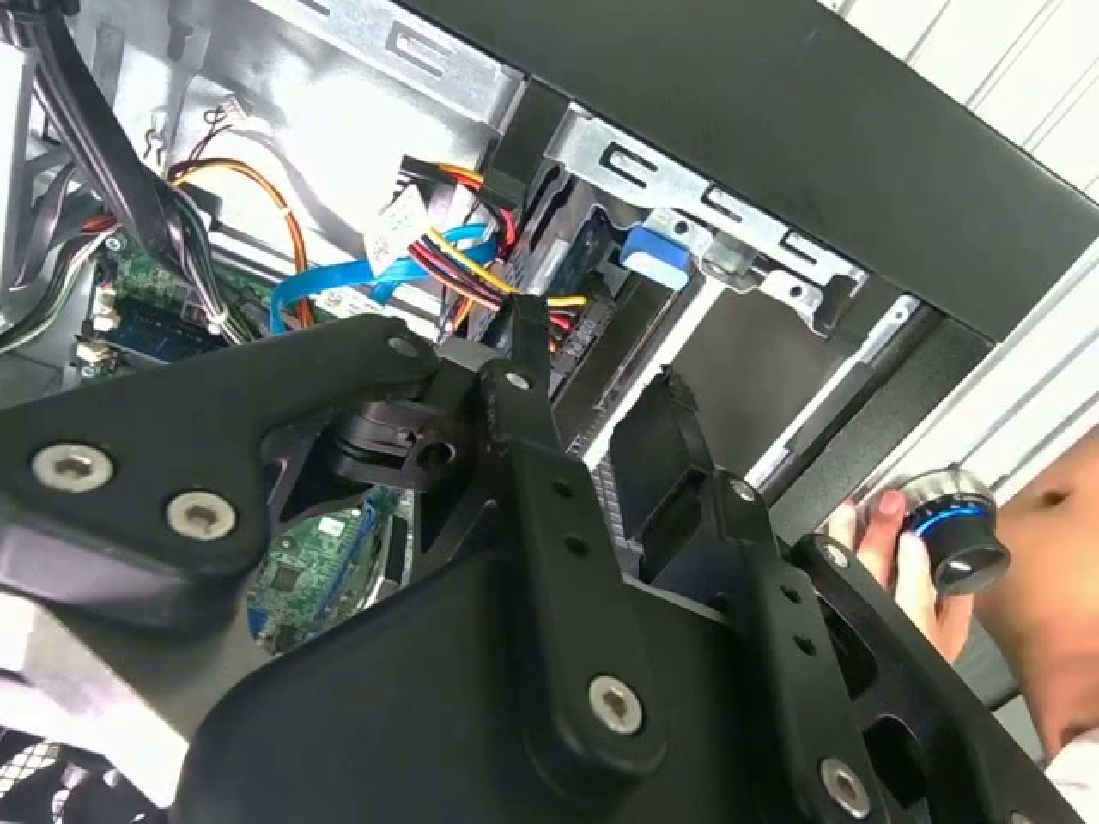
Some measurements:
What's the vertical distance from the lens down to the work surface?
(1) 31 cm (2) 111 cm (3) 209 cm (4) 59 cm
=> 1
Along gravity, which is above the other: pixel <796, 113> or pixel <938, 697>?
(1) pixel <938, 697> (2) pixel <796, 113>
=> 1
